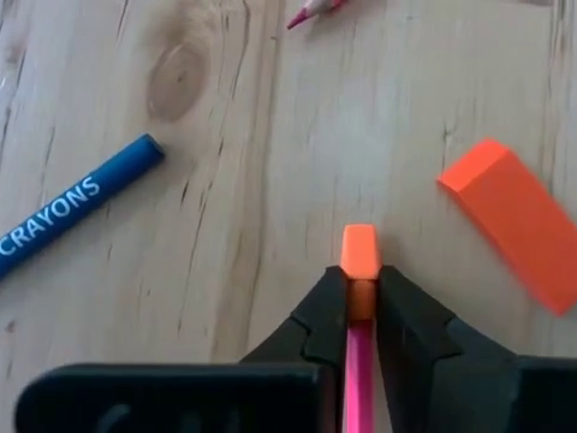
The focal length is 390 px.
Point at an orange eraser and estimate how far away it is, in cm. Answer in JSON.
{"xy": [524, 242], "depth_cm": 9.3}
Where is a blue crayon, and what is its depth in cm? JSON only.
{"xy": [51, 223], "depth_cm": 9.1}
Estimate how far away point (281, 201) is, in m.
0.093
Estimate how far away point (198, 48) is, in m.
0.099
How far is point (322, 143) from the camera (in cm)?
9.7
